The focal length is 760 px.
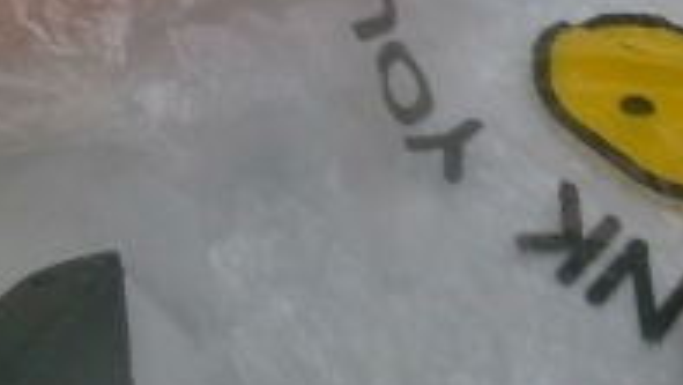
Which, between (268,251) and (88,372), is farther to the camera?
(268,251)

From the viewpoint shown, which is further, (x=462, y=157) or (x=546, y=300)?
(x=462, y=157)

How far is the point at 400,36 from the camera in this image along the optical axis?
0.856 ft

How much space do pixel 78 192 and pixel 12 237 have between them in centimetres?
2.2

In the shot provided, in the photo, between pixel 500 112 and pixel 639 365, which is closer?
pixel 639 365

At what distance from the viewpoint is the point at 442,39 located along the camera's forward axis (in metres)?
0.259

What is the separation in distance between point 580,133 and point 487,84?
3.5 centimetres

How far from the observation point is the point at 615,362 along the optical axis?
0.185 meters

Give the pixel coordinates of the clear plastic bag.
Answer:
[473,223]

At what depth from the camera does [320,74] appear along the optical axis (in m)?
0.253

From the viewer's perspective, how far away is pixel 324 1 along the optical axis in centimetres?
27.3

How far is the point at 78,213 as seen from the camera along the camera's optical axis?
8.78 inches

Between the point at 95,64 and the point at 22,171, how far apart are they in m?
0.050

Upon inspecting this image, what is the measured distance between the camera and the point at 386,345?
19.2 centimetres

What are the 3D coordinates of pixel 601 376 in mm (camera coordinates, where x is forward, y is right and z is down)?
(183, 65, 46)

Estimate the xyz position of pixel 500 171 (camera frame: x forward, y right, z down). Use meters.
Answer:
(0.222, 0.047, -0.006)

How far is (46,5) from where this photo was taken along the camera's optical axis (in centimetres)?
25.8

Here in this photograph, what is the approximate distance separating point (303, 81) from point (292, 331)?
0.092 m
